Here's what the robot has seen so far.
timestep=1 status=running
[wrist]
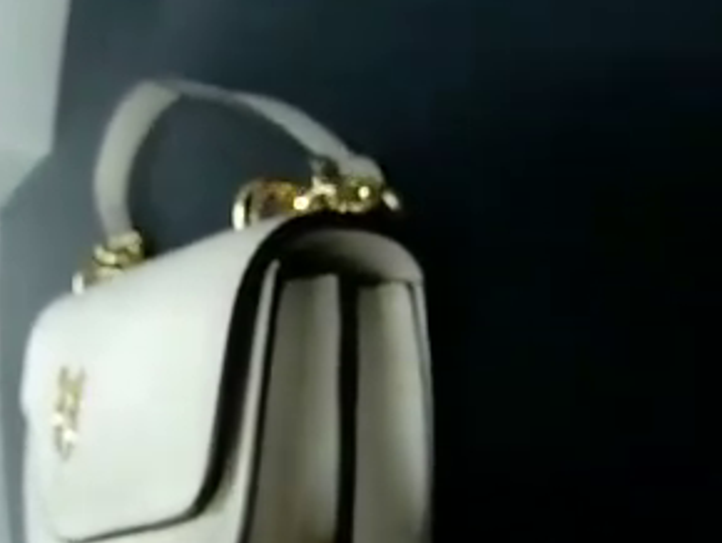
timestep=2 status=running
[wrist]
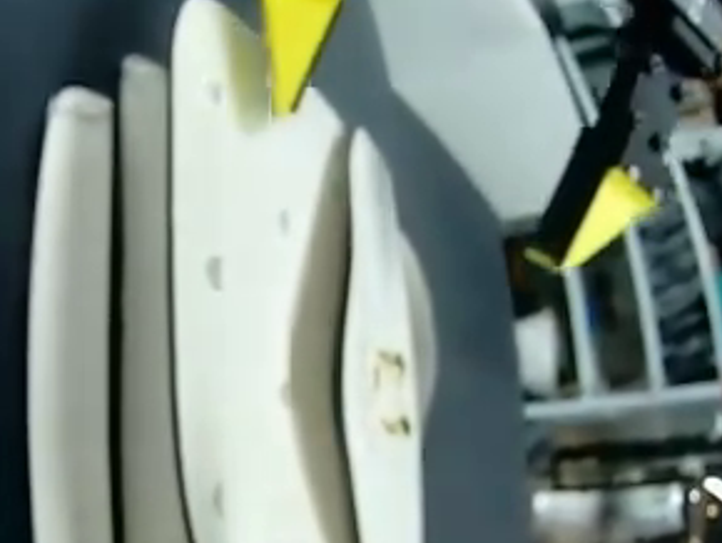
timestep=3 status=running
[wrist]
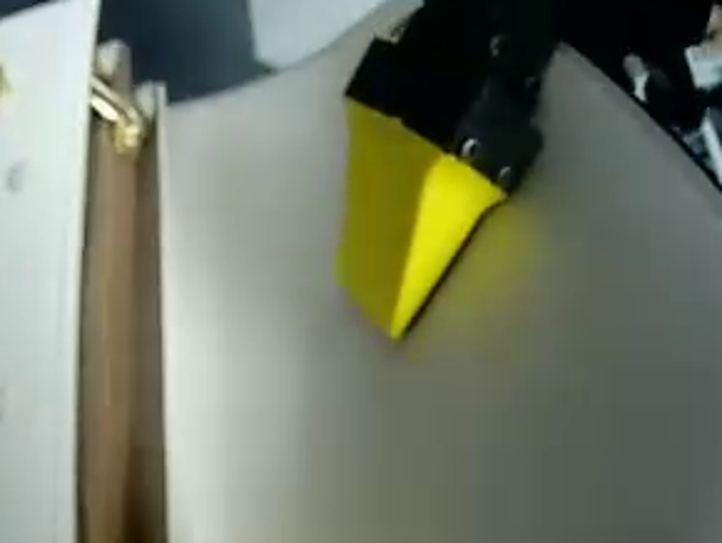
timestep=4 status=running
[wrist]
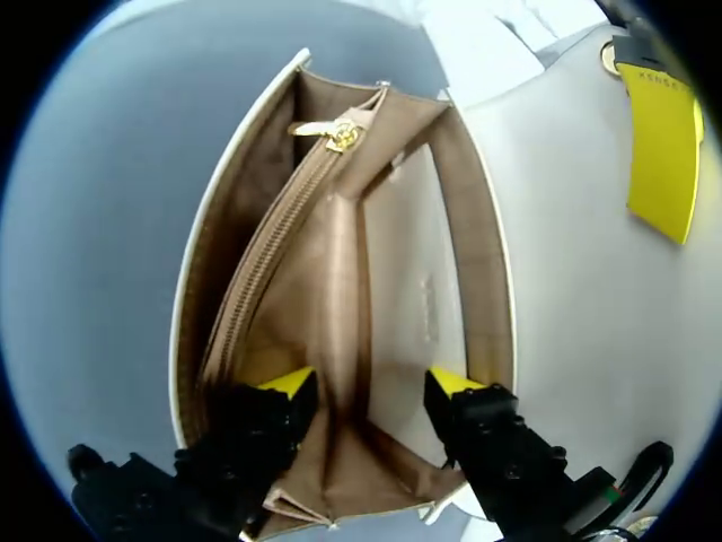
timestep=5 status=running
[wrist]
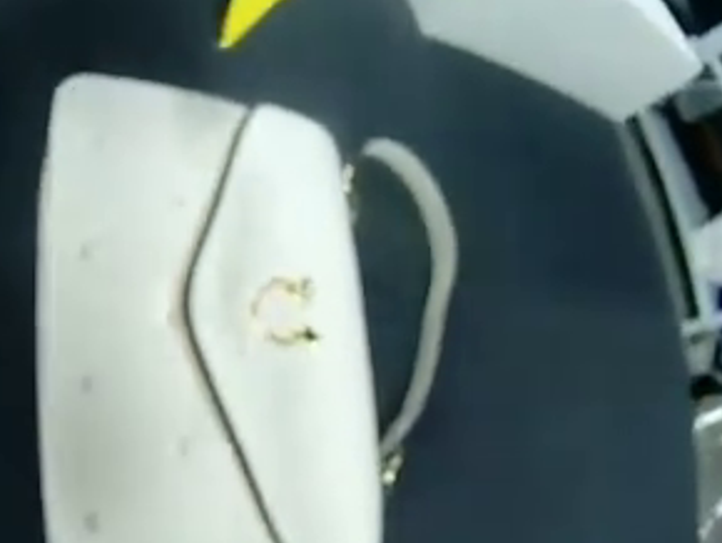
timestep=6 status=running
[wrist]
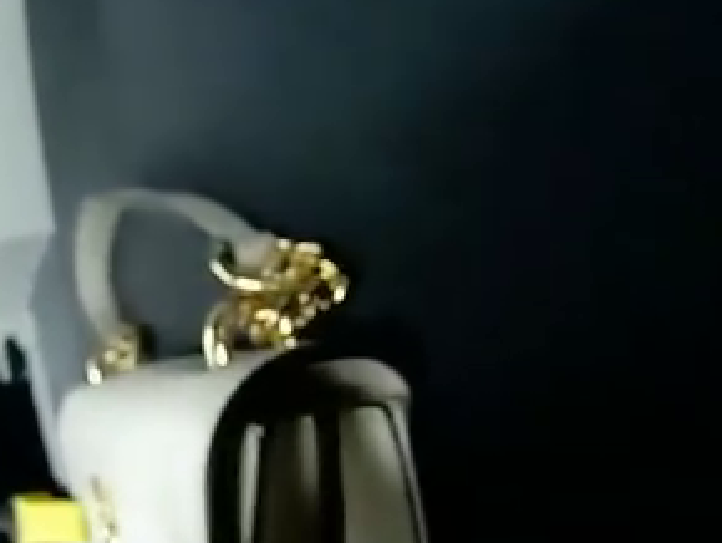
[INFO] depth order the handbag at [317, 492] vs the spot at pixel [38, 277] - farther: The spot at pixel [38, 277]
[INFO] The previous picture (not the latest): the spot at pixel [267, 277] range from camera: 197 mm
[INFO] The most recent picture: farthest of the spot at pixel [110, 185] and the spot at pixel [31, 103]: The spot at pixel [31, 103]
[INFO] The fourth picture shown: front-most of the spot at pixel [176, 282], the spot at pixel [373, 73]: The spot at pixel [176, 282]
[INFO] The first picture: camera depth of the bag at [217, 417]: 101 mm
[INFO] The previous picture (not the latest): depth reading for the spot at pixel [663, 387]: 460 mm
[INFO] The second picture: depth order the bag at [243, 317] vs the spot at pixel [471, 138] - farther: The spot at pixel [471, 138]
